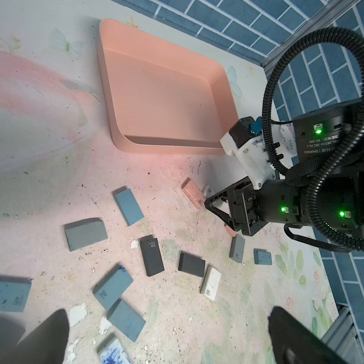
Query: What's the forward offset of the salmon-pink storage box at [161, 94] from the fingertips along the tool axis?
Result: The salmon-pink storage box at [161, 94] is 13.8 in ahead.
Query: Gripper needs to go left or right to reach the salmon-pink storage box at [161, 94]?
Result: Pretty sure it's left.
